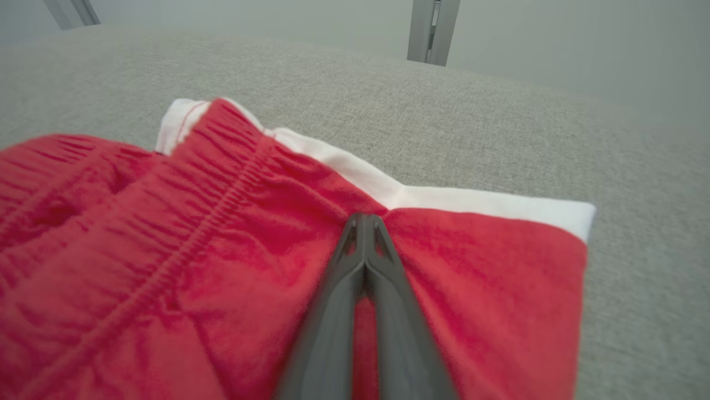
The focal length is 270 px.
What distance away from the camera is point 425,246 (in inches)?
3.68

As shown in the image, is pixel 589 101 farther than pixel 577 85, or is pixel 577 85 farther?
pixel 577 85

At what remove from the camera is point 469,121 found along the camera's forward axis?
0.520 ft

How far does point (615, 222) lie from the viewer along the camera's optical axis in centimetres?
10.7

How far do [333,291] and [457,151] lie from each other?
99mm

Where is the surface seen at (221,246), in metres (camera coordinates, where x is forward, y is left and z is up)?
(0.096, 0.047, -0.017)

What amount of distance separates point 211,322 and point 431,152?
0.114 metres

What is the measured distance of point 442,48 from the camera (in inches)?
19.61

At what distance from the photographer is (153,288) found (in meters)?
0.085

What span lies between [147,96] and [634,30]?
60.5cm

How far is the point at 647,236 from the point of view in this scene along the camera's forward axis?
0.103 m

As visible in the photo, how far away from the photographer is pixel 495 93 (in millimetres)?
191

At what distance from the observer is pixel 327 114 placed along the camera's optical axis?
159 mm

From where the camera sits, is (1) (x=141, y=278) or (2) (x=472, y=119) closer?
(1) (x=141, y=278)

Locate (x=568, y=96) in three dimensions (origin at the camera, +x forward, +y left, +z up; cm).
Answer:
(19.9, -15.9, 7.5)

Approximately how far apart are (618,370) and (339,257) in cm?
8.4

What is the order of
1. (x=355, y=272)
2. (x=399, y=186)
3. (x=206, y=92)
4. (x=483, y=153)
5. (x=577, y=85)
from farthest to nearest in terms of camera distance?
(x=577, y=85)
(x=206, y=92)
(x=483, y=153)
(x=399, y=186)
(x=355, y=272)

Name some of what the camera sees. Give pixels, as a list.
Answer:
- gathered elastic waistband (216, 211)
